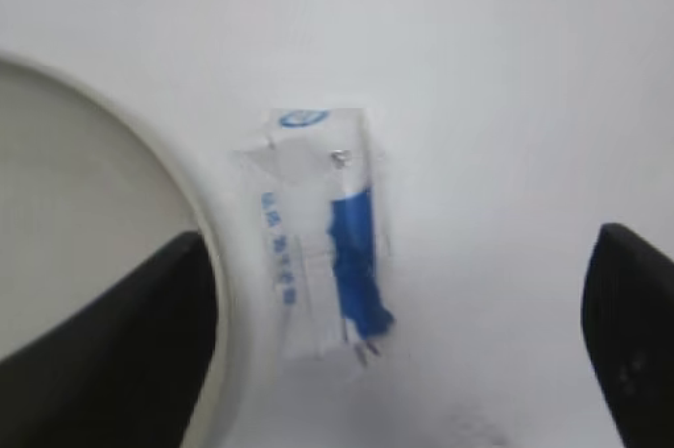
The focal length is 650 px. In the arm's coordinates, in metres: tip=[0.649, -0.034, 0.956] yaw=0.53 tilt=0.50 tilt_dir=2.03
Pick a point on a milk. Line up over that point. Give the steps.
Milk: pixel (321, 236)
Going straight down, the gripper lands at: (384, 229)
Gap right in the picture ≈ -0.028 m
Gap up in the picture ≈ -0.002 m
Picture right, in the arm's axes = (cos(yaw), sin(yaw)) = (cos(0.53), sin(0.53)) = (0.863, 0.506)
Picture up, in the arm's axes = (-sin(yaw), cos(yaw)) = (-0.506, 0.863)
Move = gap right · picture right + gap up · picture up = -0.028 · (0.863, 0.506) + (-0.002) · (-0.506, 0.863) = (-0.023, -0.016) m
Target = tip + move = (0.649, -0.034) + (-0.023, -0.016) = (0.626, -0.050) m
Distance to move = √((-0.023)² + (-0.016)²) = 0.028 m
Lined up before the move (within 0.02 m)? 0.028 ≥ 0.02, so no
